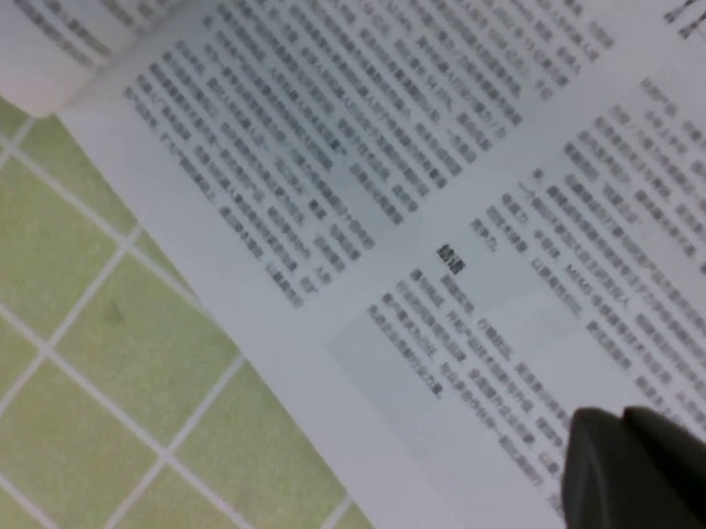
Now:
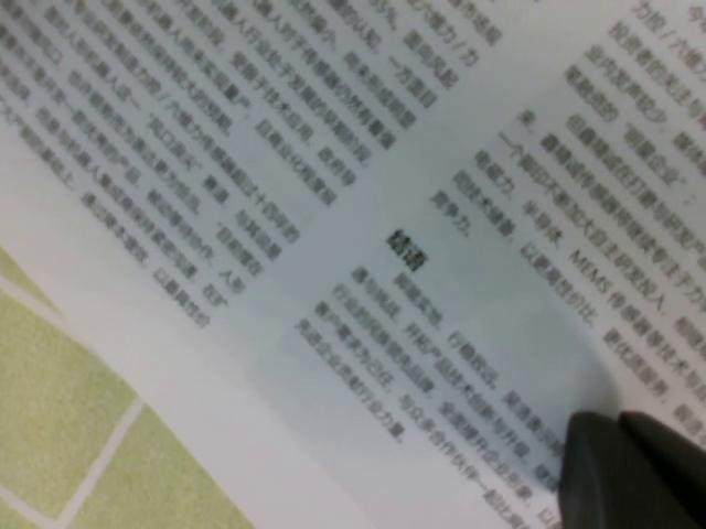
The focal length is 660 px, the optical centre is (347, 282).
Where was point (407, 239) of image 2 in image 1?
[451, 251]
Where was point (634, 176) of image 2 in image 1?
[609, 217]
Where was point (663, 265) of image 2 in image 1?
[627, 277]
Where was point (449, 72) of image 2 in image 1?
[486, 141]
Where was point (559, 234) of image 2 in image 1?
[558, 253]
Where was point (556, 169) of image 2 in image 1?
[556, 209]
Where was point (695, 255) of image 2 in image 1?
[649, 271]
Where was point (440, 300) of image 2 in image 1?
[473, 295]
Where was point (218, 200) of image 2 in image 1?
[318, 216]
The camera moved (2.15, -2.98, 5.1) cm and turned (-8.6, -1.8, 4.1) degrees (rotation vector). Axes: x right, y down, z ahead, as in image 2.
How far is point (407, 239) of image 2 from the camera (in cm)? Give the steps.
In image 1: (451, 251)
Lens distortion: small
Without the rotation = (451, 251) rotated by (8.6, 1.8, -4.1) degrees = (468, 141)
Shift in y = 141 − 239 = -98 px
Pixels from centre = 141 − 282 = -141 px
Depth = (focal length × move down − pixels from centre × move ahead) ÷ shift = (660 × (-2.98) − (-141) × 5.1) ÷ (-98) = (-1966.8 − (-719.1)) ÷ (-98) = -1247.7 ÷ (-98) = 12.7 cm
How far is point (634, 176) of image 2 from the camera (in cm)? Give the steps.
In image 1: (609, 217)
Lens distortion: small
Without the rotation = (609, 217) rotated by (8.6, 1.8, -4.1) degrees = (632, 93)
Shift in y = 93 − 176 = -83 px
Pixels from centre = 93 − 282 = -189 px
Depth = (focal length × move down − pixels from centre × move ahead) ÷ shift = (660 × (-2.98) − (-189) × 5.1) ÷ (-83) = (-1966.8 − (-963.9)) ÷ (-83) = -1002.9 ÷ (-83) = 12.1 cm
